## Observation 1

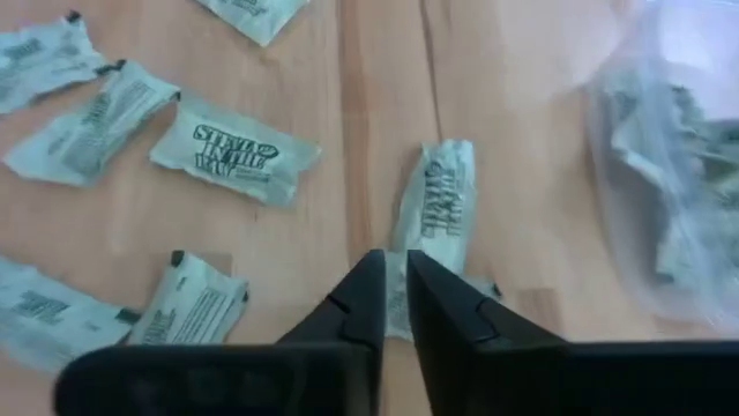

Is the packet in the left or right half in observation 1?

Left.

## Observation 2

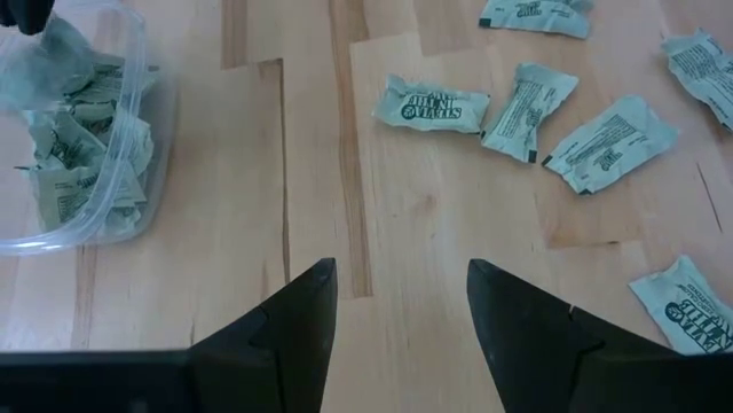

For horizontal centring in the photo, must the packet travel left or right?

Left.

